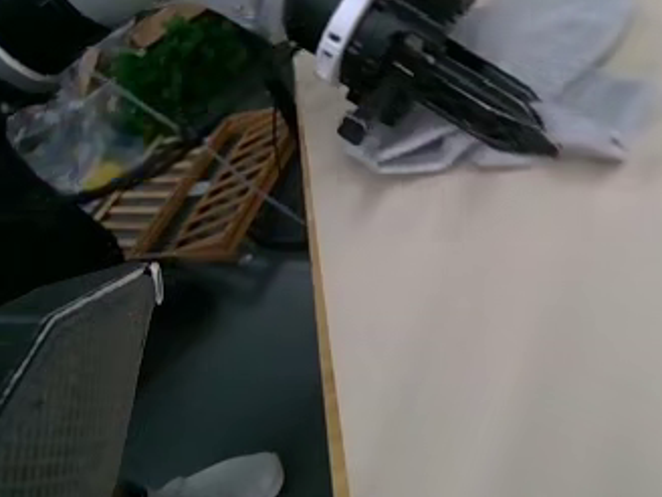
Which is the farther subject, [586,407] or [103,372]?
[586,407]

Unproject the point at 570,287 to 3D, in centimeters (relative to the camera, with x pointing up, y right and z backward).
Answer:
(-1.6, 9.5, -30.7)

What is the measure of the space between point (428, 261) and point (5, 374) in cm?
29.4

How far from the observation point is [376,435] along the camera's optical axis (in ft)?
0.980

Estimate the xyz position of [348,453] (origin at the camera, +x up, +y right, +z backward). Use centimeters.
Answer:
(-7.6, 0.7, -29.8)

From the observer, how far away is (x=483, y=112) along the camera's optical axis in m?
0.353

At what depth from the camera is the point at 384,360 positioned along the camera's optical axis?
1.064 feet

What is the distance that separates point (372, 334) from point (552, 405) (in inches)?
3.51

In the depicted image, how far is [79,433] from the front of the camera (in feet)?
0.262

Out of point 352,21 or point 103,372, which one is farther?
point 352,21

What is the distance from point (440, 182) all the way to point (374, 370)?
11.2 cm

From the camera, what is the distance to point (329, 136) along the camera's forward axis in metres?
0.456

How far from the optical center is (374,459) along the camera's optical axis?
291 millimetres

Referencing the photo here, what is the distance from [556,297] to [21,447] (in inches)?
10.38

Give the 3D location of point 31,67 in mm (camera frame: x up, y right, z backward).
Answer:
(87, -143, -387)

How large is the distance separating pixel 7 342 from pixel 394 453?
0.756 ft

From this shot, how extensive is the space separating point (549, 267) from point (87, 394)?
0.262 m

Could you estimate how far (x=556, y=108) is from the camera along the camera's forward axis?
0.359 metres

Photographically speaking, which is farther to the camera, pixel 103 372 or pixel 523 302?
pixel 523 302

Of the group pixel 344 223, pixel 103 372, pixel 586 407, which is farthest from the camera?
pixel 344 223

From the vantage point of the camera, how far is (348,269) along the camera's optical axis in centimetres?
37.3

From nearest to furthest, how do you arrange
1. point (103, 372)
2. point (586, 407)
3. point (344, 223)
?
1. point (103, 372)
2. point (586, 407)
3. point (344, 223)

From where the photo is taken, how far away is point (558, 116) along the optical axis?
0.354 metres
